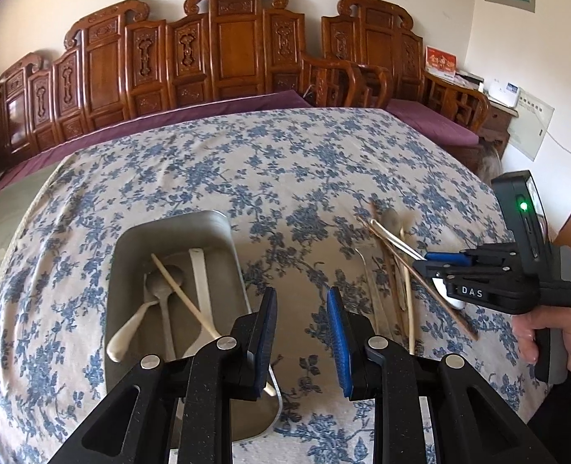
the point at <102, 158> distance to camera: 0.463 meters
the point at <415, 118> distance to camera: 0.938 meters
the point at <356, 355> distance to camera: 0.074 meters
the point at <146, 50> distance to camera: 0.879 meters
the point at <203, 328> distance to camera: 0.206 meters
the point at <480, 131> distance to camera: 1.083 meters
